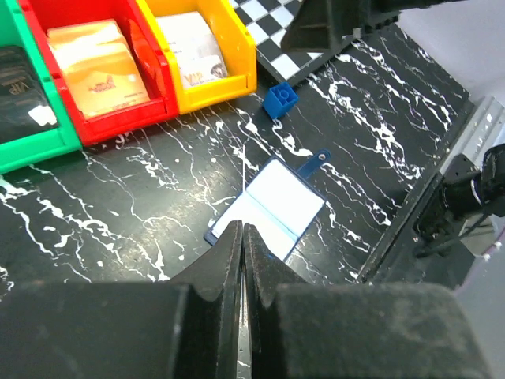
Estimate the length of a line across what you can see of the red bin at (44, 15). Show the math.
Actual size ≈ 12.1 cm
Edges: (53, 78), (151, 34)
Size in the image = √((151 − 53)² + (78 − 34)²) = 107 px
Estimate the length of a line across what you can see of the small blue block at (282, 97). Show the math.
Actual size ≈ 4.8 cm
Edges: (265, 110), (292, 90)
Size in the image = √((292 − 265)² + (110 − 90)²) = 34 px
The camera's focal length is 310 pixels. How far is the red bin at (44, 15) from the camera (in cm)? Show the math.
Distance from the camera = focal length × actual size / size in the image = 310 × 12.1 / 107 = 35.1 cm
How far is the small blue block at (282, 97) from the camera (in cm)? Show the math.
Distance from the camera = focal length × actual size / size in the image = 310 × 4.8 / 34 = 43.8 cm
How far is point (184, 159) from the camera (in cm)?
41.2
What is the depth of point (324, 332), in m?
0.030
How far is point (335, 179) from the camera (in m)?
0.471
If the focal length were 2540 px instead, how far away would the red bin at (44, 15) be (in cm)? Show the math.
Distance from the camera = focal length × actual size / size in the image = 2540 × 12.1 / 107 = 287.2 cm
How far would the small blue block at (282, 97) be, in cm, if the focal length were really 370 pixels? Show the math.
Distance from the camera = focal length × actual size / size in the image = 370 × 4.8 / 34 = 52.2 cm
